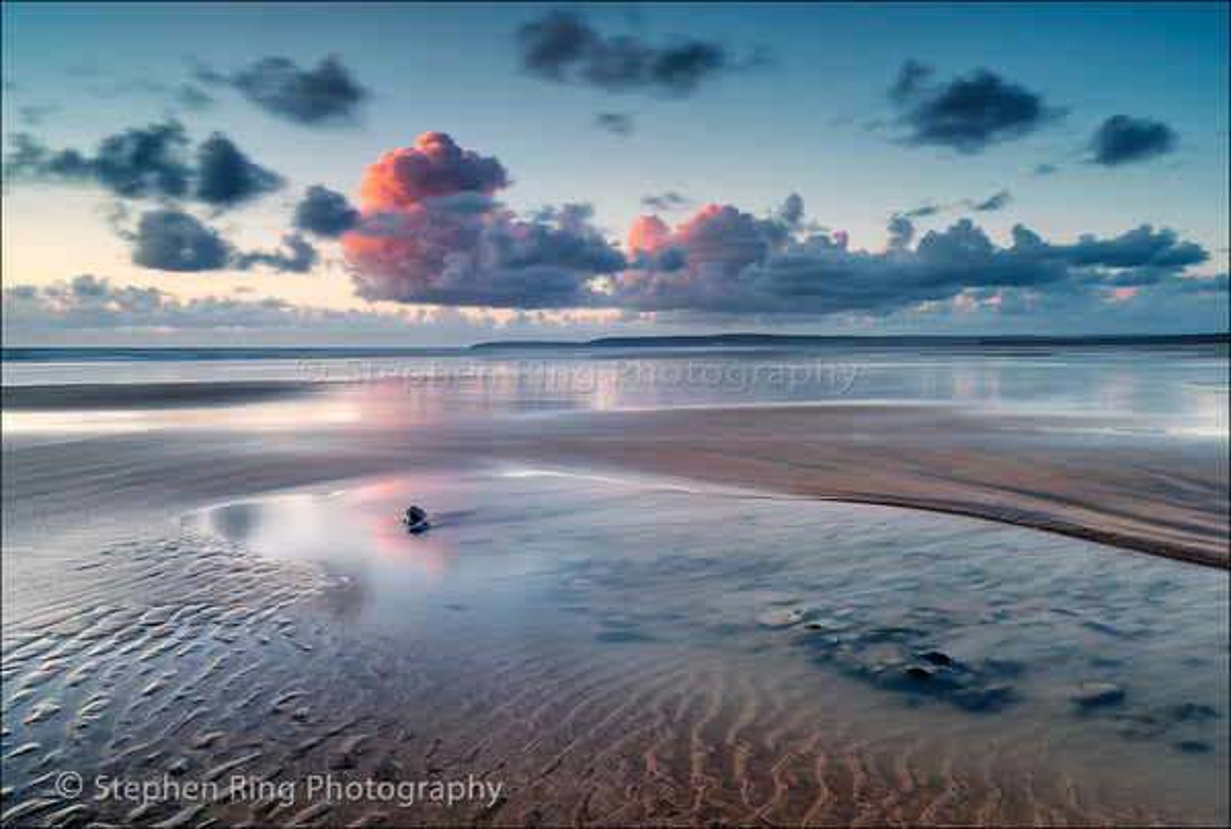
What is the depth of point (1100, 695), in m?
4.35
